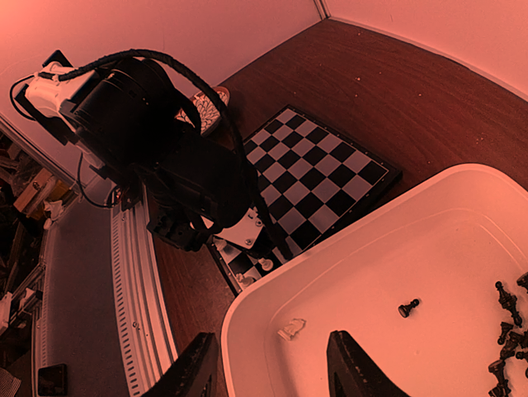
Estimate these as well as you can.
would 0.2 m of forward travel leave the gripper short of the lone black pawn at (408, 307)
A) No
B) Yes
A)
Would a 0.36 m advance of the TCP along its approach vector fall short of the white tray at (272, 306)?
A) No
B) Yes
A)
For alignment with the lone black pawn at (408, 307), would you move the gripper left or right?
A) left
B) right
B)
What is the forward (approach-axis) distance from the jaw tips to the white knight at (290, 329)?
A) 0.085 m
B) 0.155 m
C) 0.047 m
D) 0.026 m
B)
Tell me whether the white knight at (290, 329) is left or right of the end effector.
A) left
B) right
B)
